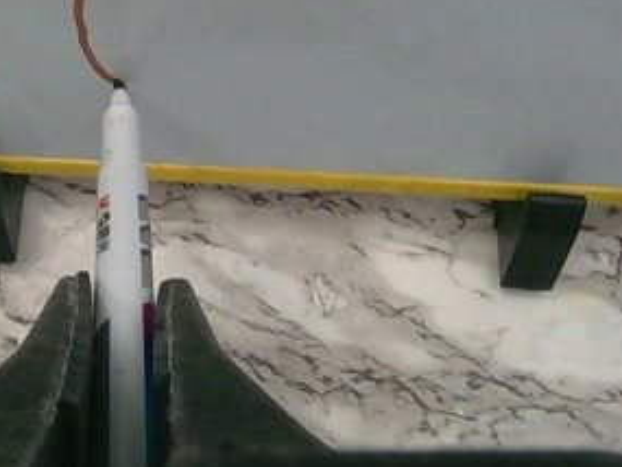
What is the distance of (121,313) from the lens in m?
0.131

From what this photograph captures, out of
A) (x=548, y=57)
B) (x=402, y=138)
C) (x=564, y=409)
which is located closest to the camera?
(x=548, y=57)

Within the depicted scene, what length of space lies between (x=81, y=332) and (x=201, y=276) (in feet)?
0.381

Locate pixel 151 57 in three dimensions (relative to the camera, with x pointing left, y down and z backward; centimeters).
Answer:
(3.5, -3.9, -18.4)

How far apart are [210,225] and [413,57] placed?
79 mm

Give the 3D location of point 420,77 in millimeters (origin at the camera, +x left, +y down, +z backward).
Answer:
(-23, -33, -186)

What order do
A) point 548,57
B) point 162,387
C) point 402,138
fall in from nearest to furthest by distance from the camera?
1. point 162,387
2. point 548,57
3. point 402,138

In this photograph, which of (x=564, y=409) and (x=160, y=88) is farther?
(x=564, y=409)

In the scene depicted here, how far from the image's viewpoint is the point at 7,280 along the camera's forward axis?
0.227 meters

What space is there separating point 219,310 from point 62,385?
0.434 ft

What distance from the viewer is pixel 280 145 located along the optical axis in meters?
0.207

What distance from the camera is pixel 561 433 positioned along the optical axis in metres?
0.222

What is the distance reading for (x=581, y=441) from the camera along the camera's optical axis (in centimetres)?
22.1

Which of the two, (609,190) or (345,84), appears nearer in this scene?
(345,84)

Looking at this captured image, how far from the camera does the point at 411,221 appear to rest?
237 mm

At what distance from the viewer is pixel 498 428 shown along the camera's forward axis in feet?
0.726

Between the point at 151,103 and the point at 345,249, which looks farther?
the point at 345,249

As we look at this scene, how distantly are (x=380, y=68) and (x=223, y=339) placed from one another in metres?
0.083

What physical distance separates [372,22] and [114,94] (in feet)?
0.188

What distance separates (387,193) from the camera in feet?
0.784

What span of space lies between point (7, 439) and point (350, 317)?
0.504 feet

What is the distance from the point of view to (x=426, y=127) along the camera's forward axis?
20.0 centimetres

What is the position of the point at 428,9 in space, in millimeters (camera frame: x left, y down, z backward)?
(-23, -44, -171)
